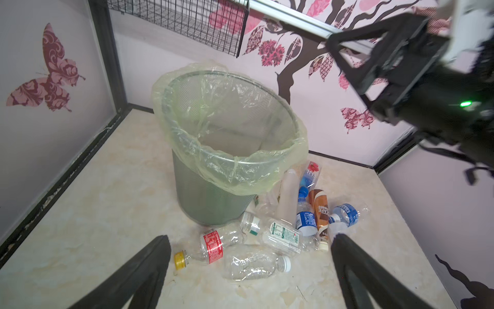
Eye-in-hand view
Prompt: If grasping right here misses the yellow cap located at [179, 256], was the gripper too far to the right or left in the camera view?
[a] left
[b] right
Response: b

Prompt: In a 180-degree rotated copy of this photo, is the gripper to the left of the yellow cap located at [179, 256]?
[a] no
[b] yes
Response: b

